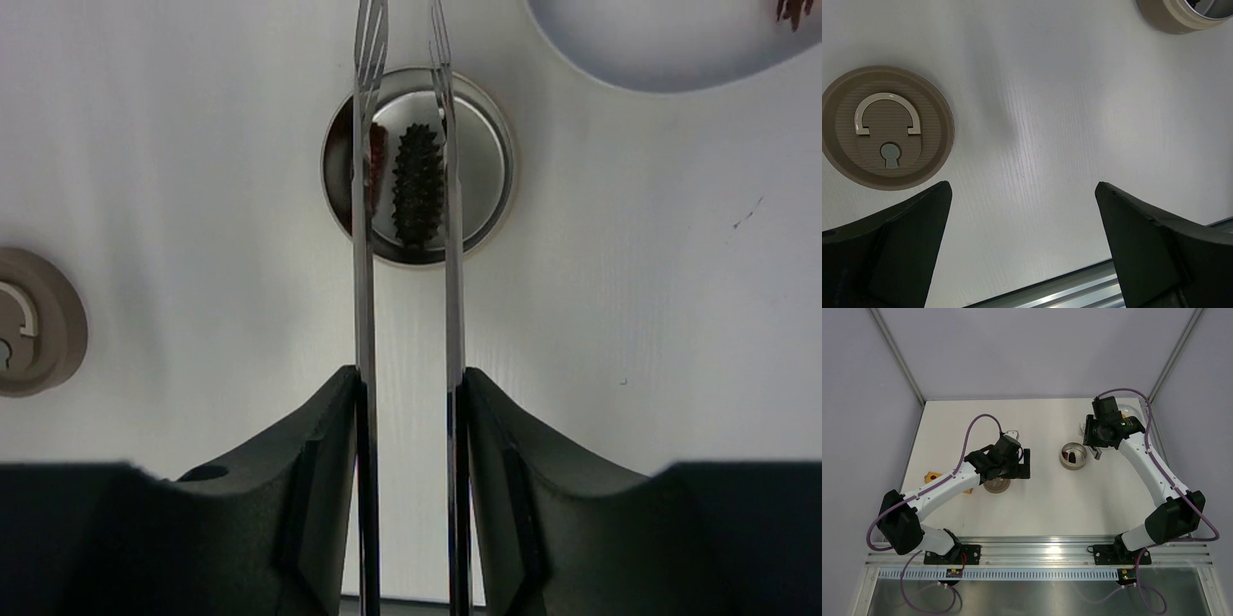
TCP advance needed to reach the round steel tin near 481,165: 198 millimetres
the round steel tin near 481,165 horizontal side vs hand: right
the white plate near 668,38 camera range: 284 millimetres
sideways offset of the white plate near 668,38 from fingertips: right by 147 millimetres
